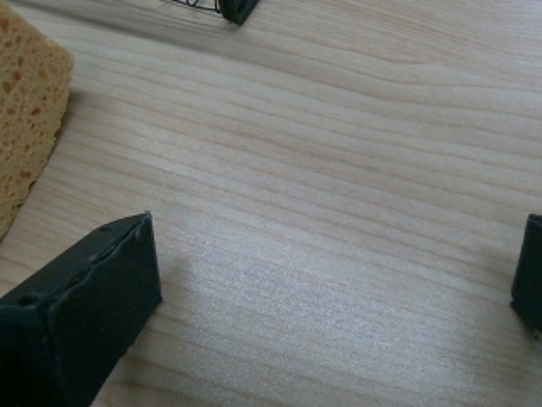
Prompt: Determine the distance from the surface at <253, 19> to the surface at <170, 99>. Use inches. No need to be exact. Just the number.
Response: 2

Prompt: Determine the distance from the surface at <175, 70> to the surface at <258, 156>. Use inches. No need to be exact. Just the number.
Response: 2

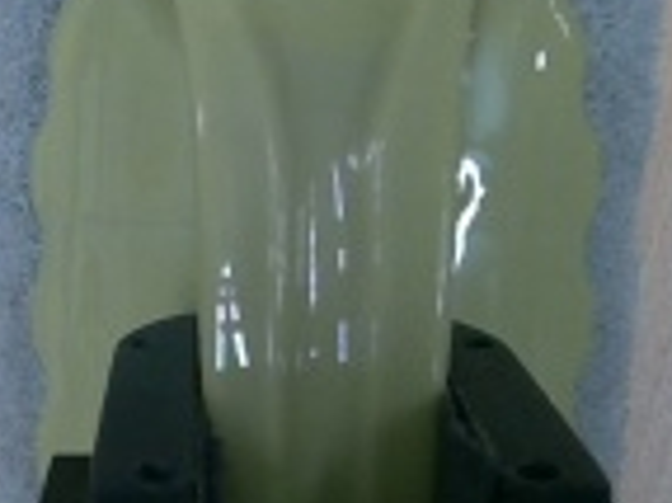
Prompt: Determine the distance from the surface at <617, 298> to the surface at <420, 500>. Use inches. No need to be exact. Just the number.
Response: 3

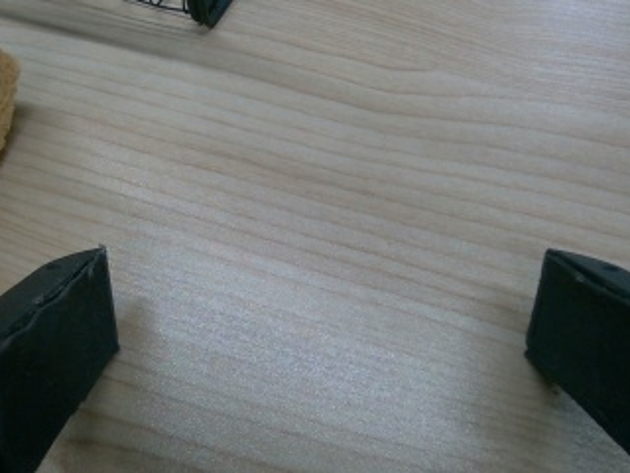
Prompt: Determine the distance from the surface at <373, 64> to the surface at <152, 178>. Use inches. No need to be exact. Just the number.
Response: 3

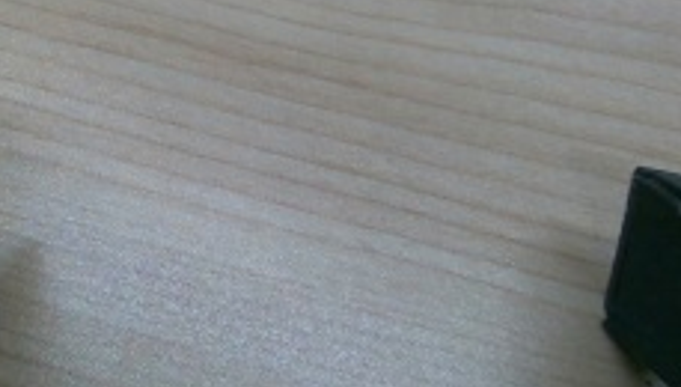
Prompt: Determine the distance from the surface at <233, 382> to the surface at <269, 43>. Use inches. No need to be exact. Just the number.
Response: 2

